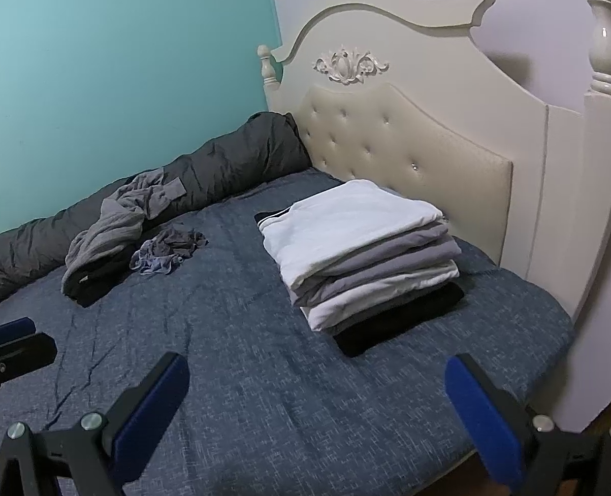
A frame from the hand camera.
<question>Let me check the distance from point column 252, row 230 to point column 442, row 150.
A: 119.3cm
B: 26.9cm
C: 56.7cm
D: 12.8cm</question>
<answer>C</answer>
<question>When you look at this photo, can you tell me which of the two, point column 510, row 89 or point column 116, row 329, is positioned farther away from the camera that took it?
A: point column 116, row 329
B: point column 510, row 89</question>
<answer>A</answer>
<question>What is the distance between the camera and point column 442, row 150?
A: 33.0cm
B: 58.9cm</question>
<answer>B</answer>
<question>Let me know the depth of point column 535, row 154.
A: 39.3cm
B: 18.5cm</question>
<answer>A</answer>
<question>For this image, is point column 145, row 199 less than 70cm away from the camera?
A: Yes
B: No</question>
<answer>B</answer>
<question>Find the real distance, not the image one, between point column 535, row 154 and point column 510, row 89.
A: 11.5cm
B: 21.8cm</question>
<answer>A</answer>
